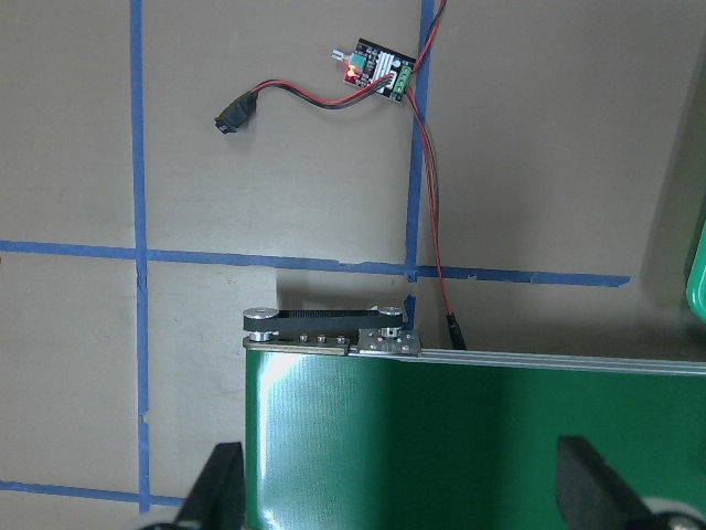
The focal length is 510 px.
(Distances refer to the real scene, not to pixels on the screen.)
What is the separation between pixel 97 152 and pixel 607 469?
0.453 metres

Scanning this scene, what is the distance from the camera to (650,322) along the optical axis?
1.432 ft

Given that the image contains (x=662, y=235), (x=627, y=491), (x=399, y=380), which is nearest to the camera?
(x=627, y=491)

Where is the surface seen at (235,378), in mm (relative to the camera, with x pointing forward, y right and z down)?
(468, -110, 102)

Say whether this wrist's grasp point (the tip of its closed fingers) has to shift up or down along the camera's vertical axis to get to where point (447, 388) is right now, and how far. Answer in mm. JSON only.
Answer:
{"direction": "down", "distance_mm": 33}

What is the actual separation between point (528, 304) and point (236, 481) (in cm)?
35.4

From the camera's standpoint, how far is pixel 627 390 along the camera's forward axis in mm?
374

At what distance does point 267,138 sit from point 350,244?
0.373 ft

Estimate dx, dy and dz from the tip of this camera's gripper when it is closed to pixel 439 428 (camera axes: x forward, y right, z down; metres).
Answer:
(0.227, 0.051, 0.065)

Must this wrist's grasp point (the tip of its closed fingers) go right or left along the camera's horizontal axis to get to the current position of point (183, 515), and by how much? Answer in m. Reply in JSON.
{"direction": "left", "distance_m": 0.050}

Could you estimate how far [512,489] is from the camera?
15.39 inches

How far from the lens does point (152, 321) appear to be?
465 mm

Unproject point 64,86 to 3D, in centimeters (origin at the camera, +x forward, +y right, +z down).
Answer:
(43.6, -24.9, -15.4)

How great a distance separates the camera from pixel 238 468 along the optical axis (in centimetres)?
14.1

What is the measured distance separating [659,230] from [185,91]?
0.412 m

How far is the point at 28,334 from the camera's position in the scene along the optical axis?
47.4 cm

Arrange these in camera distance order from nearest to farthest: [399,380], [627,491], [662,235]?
[627,491] < [399,380] < [662,235]

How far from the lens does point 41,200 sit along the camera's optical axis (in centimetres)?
45.3

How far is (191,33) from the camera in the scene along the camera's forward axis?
16.69 inches

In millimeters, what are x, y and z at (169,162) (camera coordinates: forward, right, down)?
(441, -161, -90)

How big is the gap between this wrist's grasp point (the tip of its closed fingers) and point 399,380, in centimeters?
22.6

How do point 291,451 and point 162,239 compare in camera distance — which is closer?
point 291,451

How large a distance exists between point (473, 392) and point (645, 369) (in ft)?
0.412

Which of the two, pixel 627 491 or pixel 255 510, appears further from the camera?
pixel 255 510

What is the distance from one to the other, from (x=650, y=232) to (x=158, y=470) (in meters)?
0.492

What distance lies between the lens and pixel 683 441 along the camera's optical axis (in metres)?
0.378
